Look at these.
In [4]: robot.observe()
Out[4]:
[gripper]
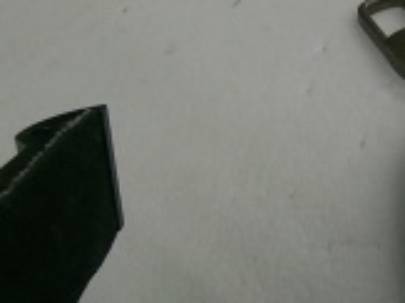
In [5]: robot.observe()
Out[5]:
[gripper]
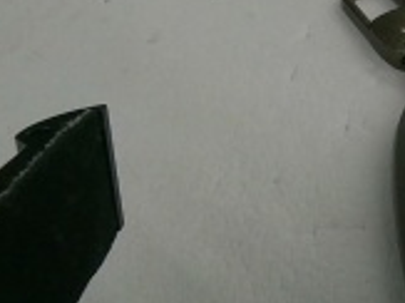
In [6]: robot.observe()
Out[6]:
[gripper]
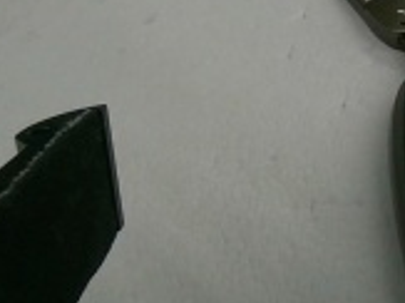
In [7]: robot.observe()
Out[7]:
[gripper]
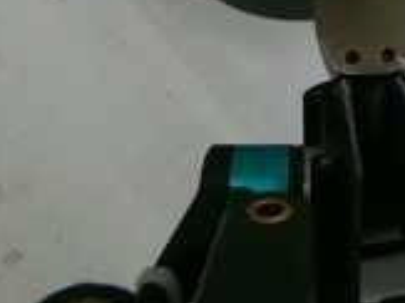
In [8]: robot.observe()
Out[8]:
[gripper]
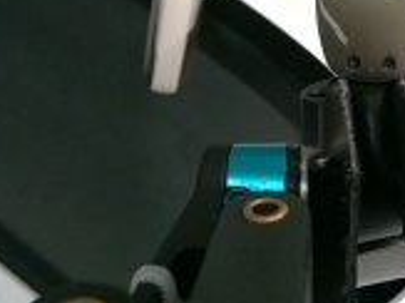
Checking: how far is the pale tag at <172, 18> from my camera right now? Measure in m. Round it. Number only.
0.18
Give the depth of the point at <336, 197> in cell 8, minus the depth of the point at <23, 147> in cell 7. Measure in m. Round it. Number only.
-0.21
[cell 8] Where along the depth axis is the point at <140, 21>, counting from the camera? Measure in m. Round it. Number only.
0.29
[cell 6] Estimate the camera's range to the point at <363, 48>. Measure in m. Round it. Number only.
0.17
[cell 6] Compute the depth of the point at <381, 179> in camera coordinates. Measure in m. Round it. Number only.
0.15
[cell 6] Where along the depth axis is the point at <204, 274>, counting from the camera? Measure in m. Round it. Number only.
0.15
